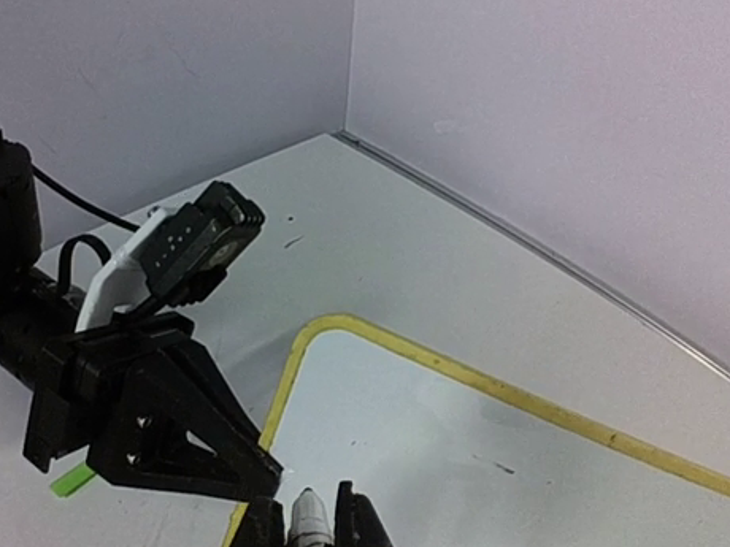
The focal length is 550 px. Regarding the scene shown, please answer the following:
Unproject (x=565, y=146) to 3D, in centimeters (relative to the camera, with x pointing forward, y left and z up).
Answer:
(54.3, -21.5, 13.1)

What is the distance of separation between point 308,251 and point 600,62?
34.6 cm

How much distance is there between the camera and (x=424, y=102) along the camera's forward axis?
654 mm

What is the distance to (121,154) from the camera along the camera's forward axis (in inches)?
21.03

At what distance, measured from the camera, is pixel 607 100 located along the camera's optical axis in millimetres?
485

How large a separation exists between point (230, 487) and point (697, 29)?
493 millimetres

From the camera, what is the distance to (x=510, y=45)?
53.3cm

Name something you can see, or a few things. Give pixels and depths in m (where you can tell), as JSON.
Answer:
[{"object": "board", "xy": [491, 531]}, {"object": "marker", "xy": [307, 543], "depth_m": 0.083}]

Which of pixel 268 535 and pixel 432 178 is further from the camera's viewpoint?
pixel 432 178

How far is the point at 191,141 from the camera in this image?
0.594 m

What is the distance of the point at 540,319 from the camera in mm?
502

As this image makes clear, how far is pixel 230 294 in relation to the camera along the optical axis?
486 millimetres

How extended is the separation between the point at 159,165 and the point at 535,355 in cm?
44.5

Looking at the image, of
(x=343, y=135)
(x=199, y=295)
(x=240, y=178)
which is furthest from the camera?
(x=343, y=135)

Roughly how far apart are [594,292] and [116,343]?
47.1cm

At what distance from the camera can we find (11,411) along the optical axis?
1.174 feet

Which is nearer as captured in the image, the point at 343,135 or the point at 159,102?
the point at 159,102

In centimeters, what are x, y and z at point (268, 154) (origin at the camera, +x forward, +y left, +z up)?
(69.9, 12.5, 15.7)
